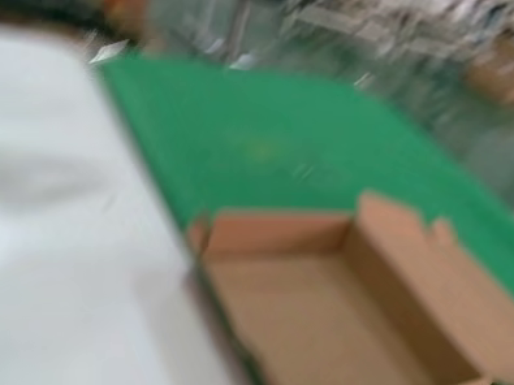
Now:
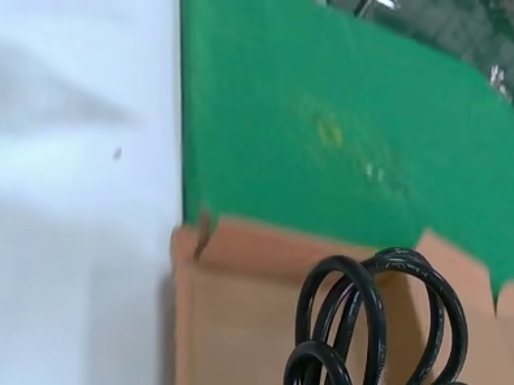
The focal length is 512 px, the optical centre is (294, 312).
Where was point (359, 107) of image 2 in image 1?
[272, 128]
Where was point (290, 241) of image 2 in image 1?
[270, 217]
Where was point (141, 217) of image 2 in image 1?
[147, 239]
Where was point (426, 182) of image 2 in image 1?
[345, 168]
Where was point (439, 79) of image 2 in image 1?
[323, 95]
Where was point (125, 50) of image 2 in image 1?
[79, 129]
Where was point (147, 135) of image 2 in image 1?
[125, 184]
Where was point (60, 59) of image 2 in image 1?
[34, 147]
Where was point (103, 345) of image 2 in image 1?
[161, 328]
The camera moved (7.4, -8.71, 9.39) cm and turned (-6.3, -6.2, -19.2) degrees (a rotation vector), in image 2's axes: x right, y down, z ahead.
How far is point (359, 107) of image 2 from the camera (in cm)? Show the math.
Match in image 1: (272, 128)
Lens distortion: small
With the camera's turn undone = (272, 128) rotated by (6.3, 6.2, 19.2) degrees = (402, 73)
Shift in x = 402 - 359 = 43 px
Pixels from centre = 402 - 294 = 108 px
Depth = (focal length * move right - pixels from centre * move ahead) / shift = (512 * 7.4 - 108 * 9.39) / 43 = (3788.8 - 1014.12) / 43 = 2774.68 / 43 = 64.5 cm
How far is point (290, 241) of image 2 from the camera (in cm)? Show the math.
Match in image 1: (270, 217)
Lens distortion: small
With the camera's turn undone = (270, 217) rotated by (6.3, 6.2, 19.2) degrees = (368, 164)
Shift in x = 368 - 290 = 78 px
Pixels from centre = 368 - 294 = 74 px
Depth = (focal length * move right - pixels from centre * move ahead) / shift = (512 * 7.4 - 74 * 9.39) / 78 = (3788.8 - 694.86) / 78 = 3093.94 / 78 = 39.7 cm
